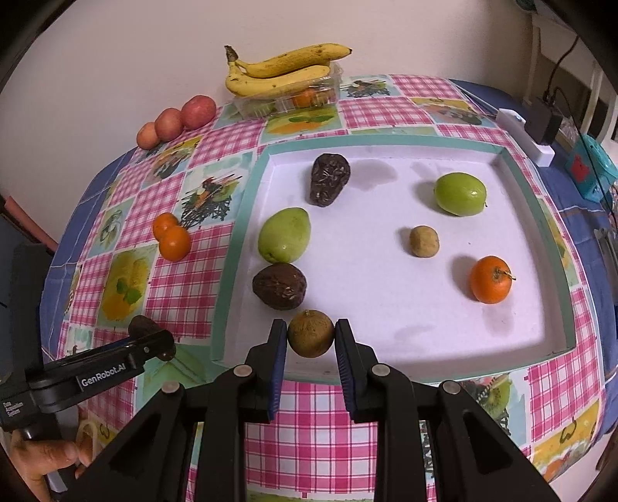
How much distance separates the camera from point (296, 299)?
0.163 m

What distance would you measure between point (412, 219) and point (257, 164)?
0.165 m

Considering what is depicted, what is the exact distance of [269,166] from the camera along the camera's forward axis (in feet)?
0.830

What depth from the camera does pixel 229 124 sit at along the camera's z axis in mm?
366

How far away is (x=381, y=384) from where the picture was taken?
71 millimetres

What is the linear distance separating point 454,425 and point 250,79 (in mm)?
437

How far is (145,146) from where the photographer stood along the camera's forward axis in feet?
1.350

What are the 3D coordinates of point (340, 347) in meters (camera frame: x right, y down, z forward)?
(0.014, 0.036, 0.098)

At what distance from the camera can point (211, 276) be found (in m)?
0.217

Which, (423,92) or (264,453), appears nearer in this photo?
(264,453)

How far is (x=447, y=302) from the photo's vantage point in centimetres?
15.7

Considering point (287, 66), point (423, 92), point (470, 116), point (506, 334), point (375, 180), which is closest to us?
point (506, 334)

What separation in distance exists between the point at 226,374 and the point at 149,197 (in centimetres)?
36.9

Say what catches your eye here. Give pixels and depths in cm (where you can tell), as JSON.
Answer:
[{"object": "brown round fruit", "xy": [311, 333], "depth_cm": 11.2}, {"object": "clear plastic box", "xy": [309, 99]}, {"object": "dark avocado", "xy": [141, 323], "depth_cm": 17.4}]

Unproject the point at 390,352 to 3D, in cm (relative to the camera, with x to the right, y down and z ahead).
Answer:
(5.8, 6.1, 15.2)

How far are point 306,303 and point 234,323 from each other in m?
0.060

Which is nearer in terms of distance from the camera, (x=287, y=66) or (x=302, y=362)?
(x=302, y=362)

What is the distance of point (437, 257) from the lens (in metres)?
0.174
